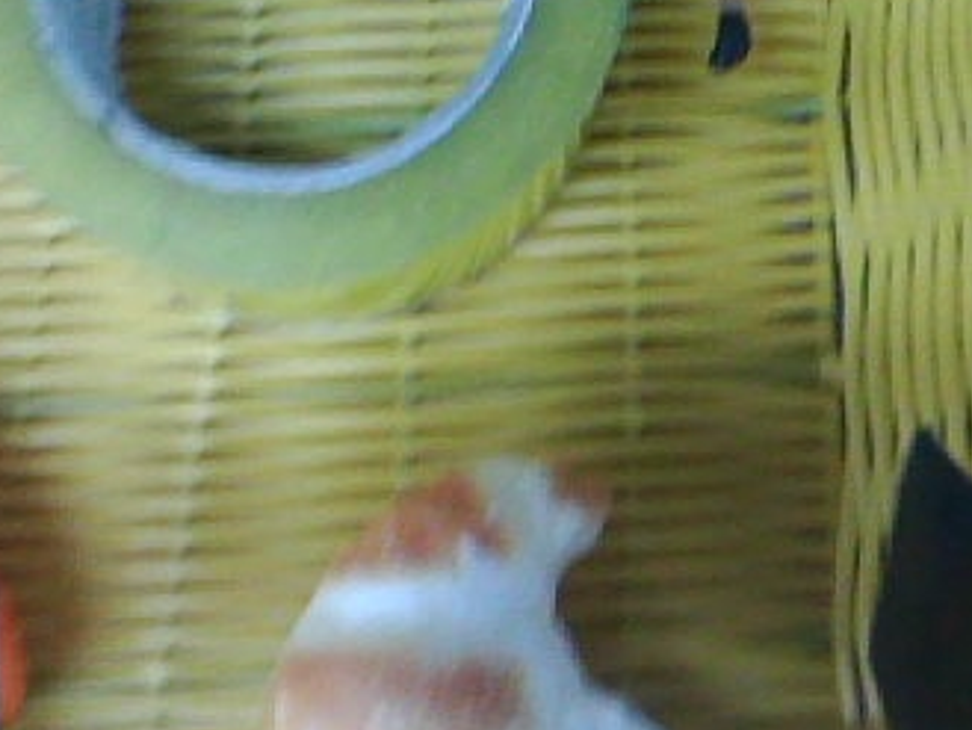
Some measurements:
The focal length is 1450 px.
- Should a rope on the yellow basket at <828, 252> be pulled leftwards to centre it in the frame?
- yes
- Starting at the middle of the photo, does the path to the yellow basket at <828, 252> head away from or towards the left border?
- away from
